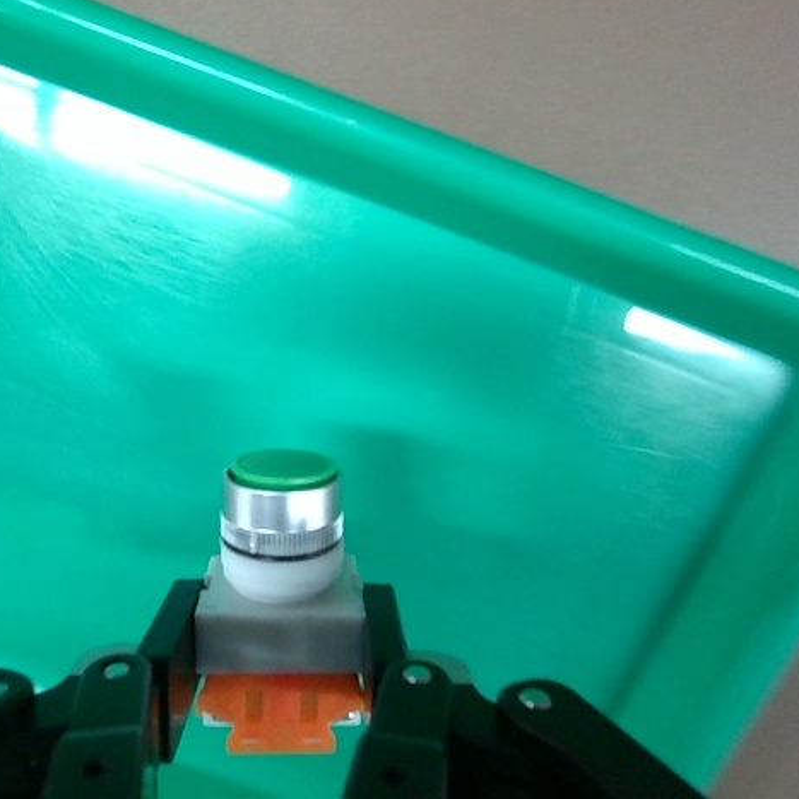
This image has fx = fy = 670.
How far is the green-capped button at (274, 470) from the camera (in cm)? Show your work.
Real size ≈ 2.4 cm
Edges: (230, 470), (336, 470)
Size in pixels = 336 - 230 = 106 px
Distance from the camera = focal length * real size / size in pixels = 670 * 2.4 / 106 = 15.2 cm
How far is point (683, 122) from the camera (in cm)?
18.4
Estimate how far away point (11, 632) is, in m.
0.237
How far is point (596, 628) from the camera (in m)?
0.223
